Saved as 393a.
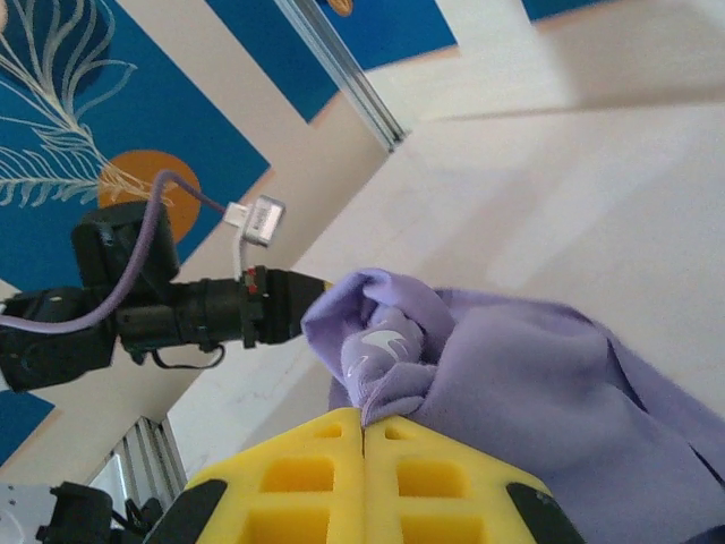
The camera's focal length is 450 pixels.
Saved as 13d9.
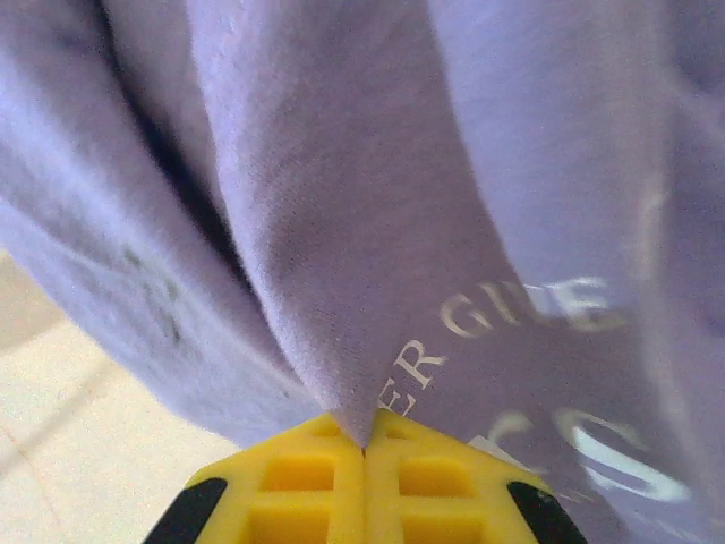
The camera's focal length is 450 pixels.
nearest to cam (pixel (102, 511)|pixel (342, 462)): pixel (342, 462)
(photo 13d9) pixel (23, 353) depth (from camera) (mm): 315
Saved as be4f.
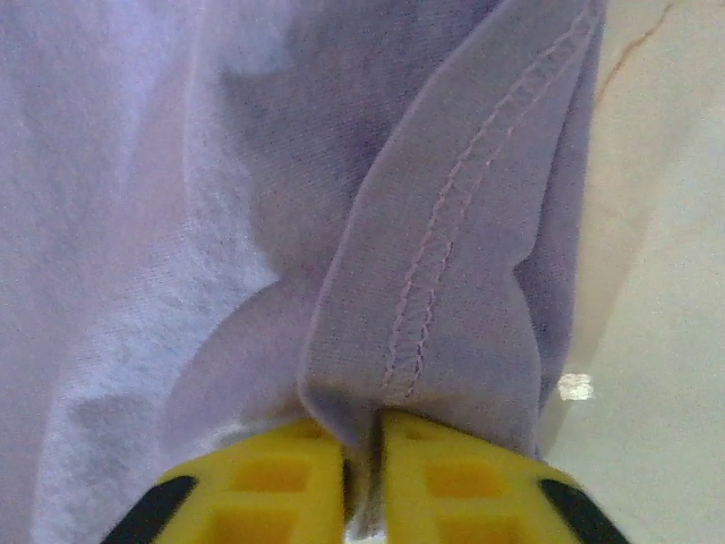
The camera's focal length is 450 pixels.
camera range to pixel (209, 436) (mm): 92
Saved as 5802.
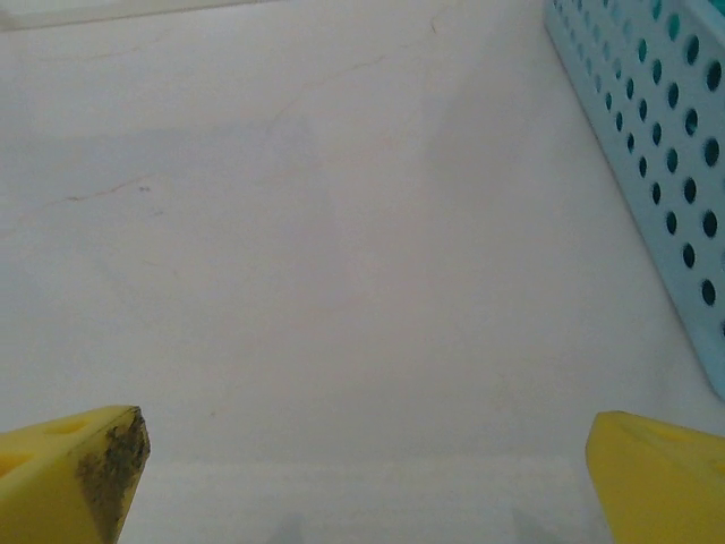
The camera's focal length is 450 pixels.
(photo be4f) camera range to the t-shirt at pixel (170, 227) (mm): 93
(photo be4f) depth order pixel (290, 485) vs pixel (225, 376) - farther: pixel (225, 376)
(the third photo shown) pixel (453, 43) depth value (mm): 78
